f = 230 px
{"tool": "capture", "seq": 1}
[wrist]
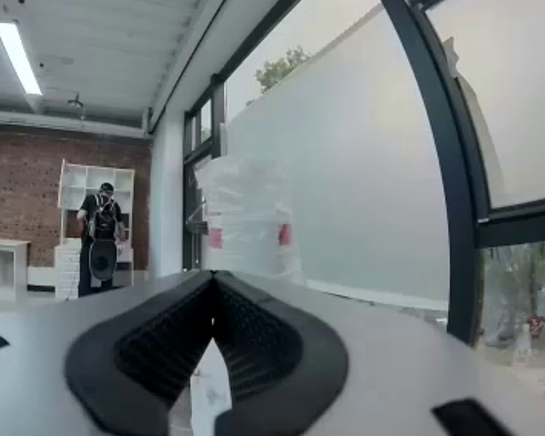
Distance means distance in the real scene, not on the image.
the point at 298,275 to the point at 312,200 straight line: 0.62 m
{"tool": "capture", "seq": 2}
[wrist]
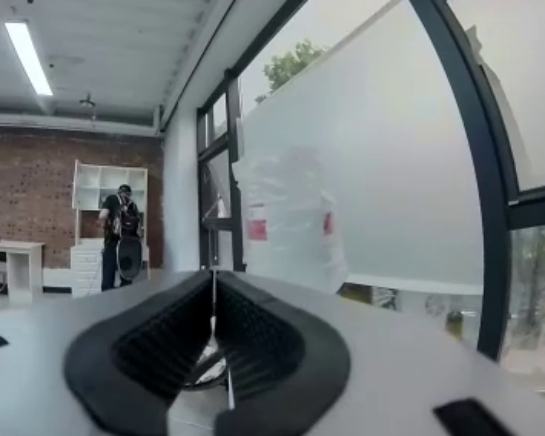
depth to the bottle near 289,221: 0.60 m
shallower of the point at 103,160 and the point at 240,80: The point at 240,80
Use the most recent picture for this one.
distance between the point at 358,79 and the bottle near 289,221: 0.86 m
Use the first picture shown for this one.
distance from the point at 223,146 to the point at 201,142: 0.84 m
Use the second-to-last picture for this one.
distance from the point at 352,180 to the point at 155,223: 2.69 m
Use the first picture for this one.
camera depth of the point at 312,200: 1.22 m
